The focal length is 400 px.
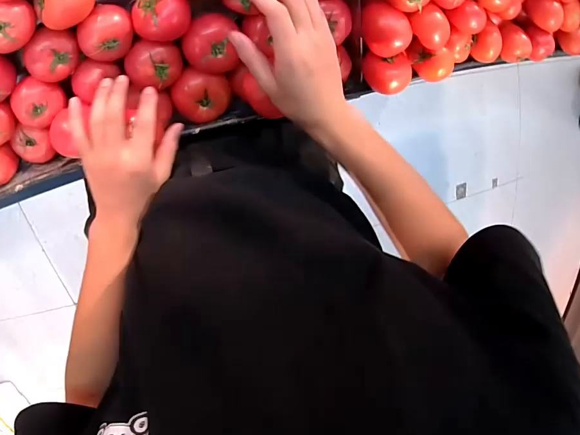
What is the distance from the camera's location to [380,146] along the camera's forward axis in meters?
0.408

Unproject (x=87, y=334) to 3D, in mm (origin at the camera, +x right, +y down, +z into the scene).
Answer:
(-235, 142, 409)

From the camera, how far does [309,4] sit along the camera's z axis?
1.132ft

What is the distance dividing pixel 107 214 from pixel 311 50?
0.923 ft

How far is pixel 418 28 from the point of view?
43.9 cm

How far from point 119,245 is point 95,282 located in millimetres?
55

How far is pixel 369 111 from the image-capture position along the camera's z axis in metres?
1.456

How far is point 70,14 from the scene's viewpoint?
315mm

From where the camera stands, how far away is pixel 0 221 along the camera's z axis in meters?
1.280

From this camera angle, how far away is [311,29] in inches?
13.79

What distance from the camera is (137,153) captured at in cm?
38.2

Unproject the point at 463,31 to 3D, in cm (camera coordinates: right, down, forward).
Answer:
(26.3, -24.9, 47.2)

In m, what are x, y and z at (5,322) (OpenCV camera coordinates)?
(-1.344, 0.522, 1.497)

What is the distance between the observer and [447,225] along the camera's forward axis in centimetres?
41.1

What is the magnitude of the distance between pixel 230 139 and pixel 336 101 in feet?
0.552
